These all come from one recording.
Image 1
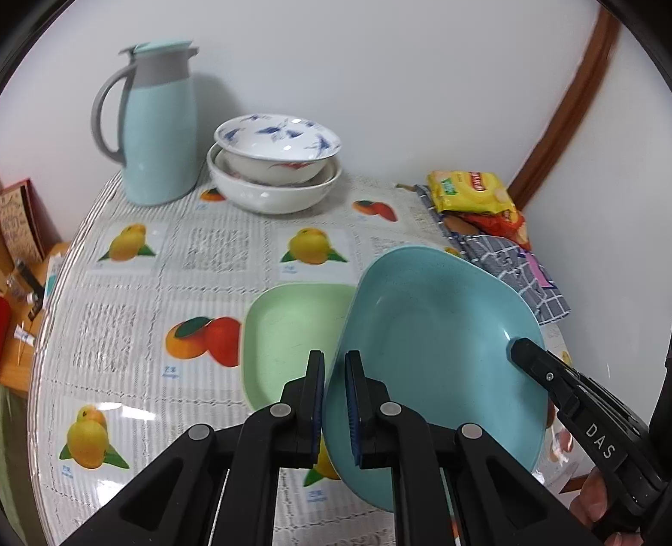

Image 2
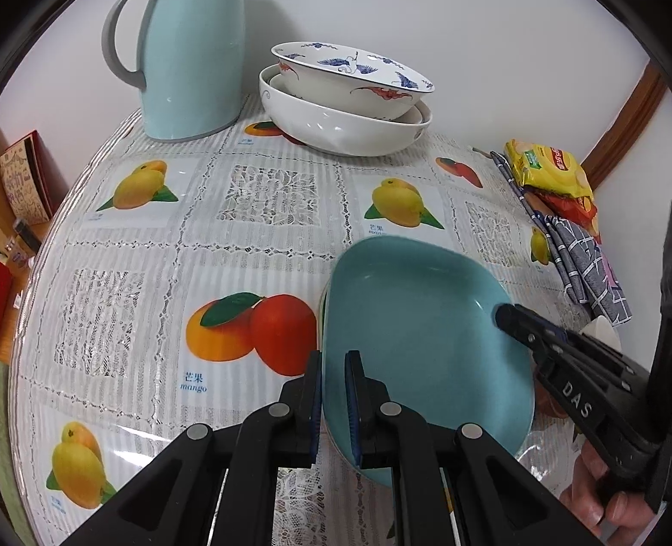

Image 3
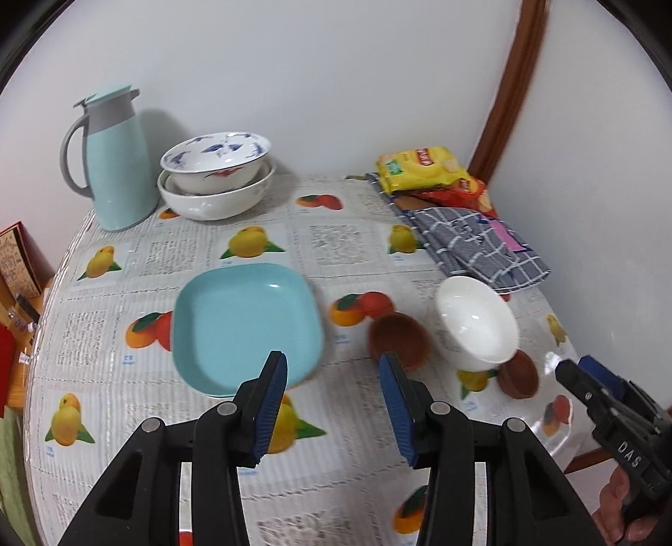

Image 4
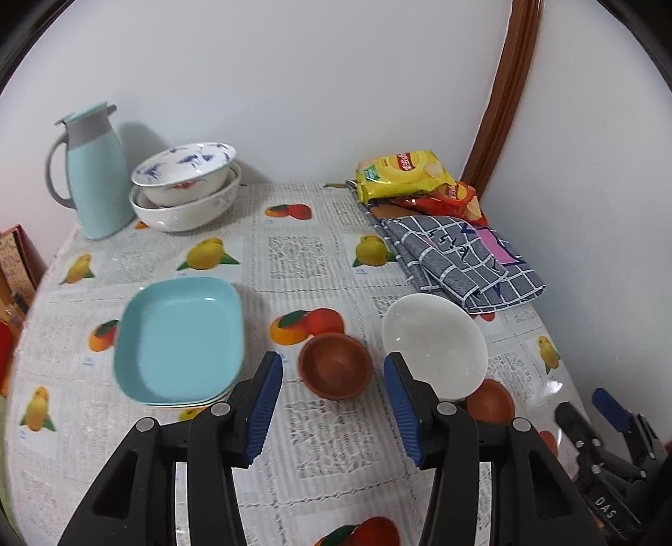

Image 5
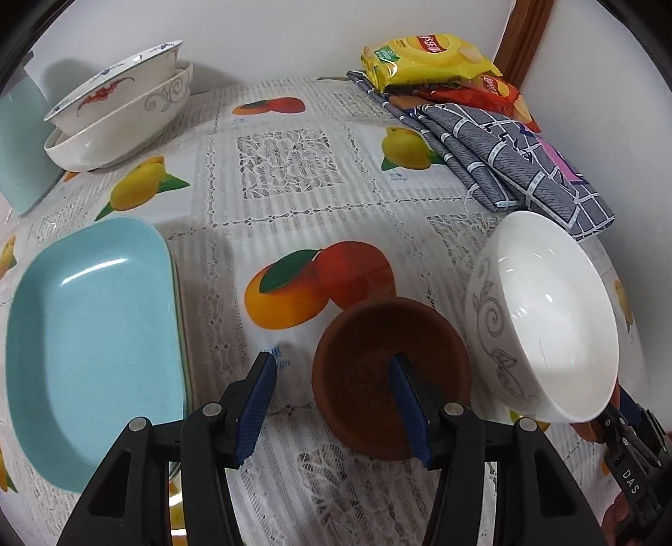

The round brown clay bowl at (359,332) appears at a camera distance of five inches.
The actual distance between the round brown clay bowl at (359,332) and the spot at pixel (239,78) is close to sixteen inches.
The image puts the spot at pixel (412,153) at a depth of nine inches.
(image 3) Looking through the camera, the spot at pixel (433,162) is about nineteen inches away.
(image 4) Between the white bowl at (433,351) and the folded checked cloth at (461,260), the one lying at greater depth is the folded checked cloth.
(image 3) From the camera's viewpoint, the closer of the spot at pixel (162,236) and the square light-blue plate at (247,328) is the square light-blue plate at (247,328).
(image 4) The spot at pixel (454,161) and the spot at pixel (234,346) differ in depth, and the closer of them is the spot at pixel (234,346).
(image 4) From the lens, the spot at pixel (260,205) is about eighteen inches away.
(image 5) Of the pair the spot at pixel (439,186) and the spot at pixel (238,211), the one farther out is the spot at pixel (439,186).
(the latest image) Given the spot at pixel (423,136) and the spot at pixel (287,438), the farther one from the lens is the spot at pixel (423,136).
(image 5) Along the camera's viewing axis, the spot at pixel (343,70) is thirteen inches out.
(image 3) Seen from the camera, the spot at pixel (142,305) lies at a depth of ten inches.
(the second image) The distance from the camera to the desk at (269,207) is eight inches.
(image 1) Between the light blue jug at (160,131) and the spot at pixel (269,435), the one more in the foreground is the spot at pixel (269,435).
